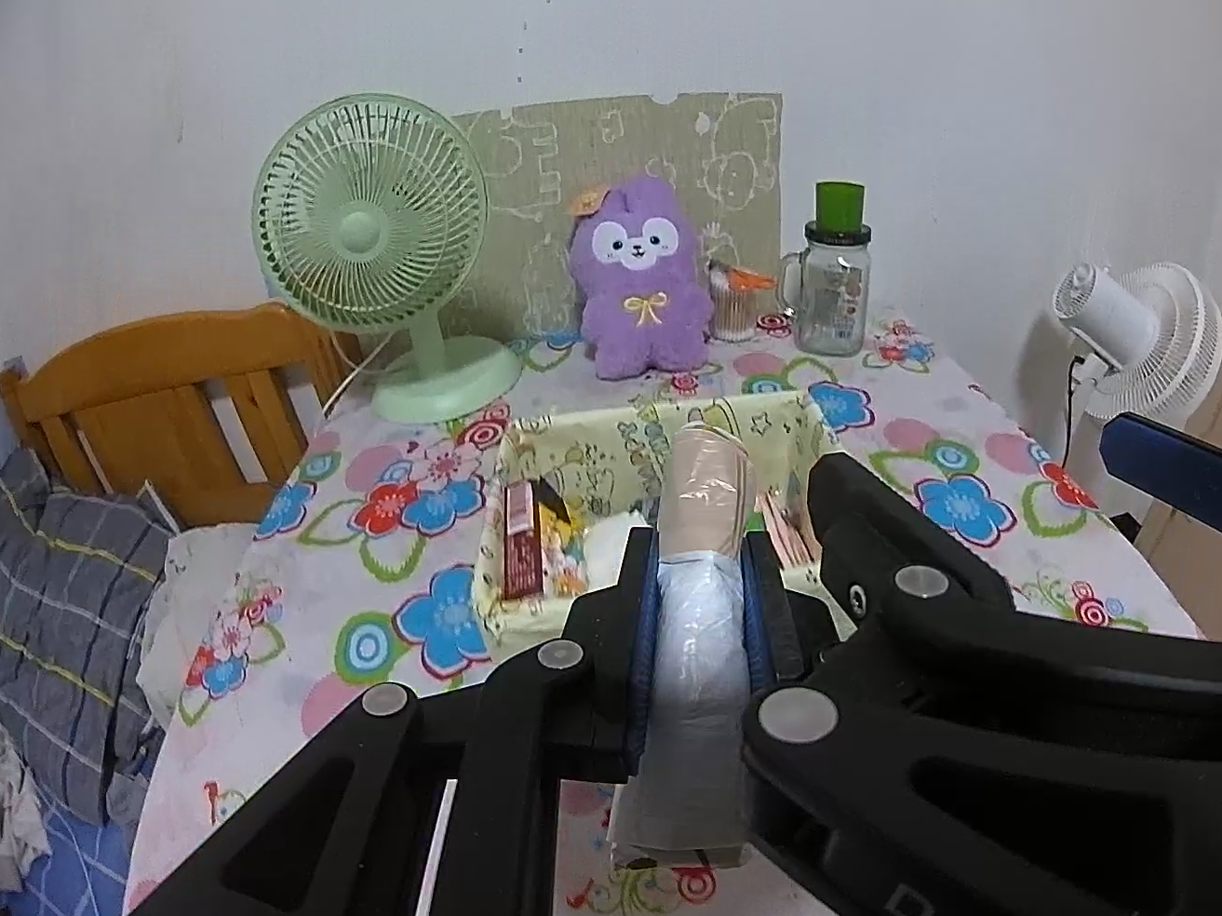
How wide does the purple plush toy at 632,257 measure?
About 12.2 centimetres
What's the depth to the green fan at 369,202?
About 38.2 centimetres
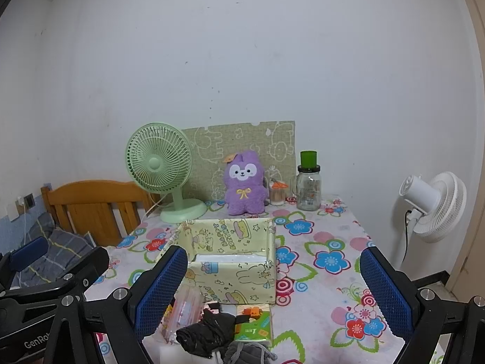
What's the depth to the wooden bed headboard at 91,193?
About 75.9 centimetres
